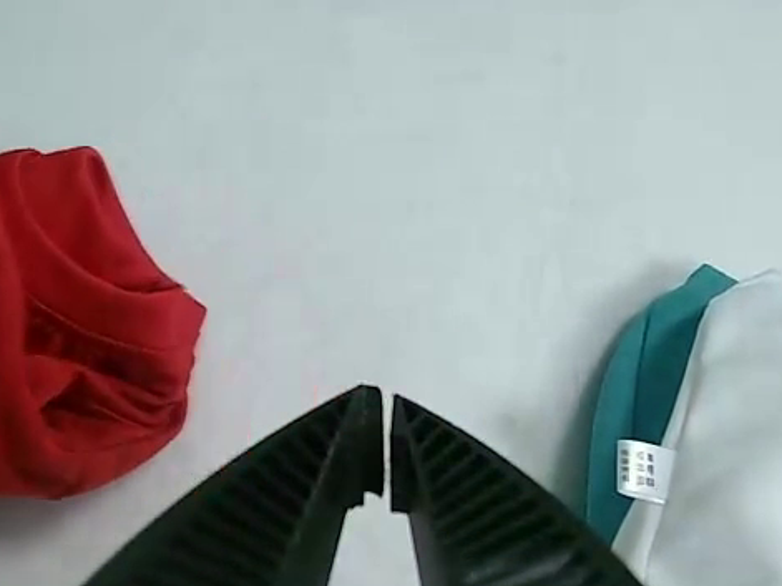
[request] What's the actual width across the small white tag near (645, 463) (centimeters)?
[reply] 1.4 centimeters.
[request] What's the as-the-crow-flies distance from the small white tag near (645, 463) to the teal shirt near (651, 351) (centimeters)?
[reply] 5.5 centimeters.
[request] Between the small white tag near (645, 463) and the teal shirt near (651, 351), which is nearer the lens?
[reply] The small white tag.
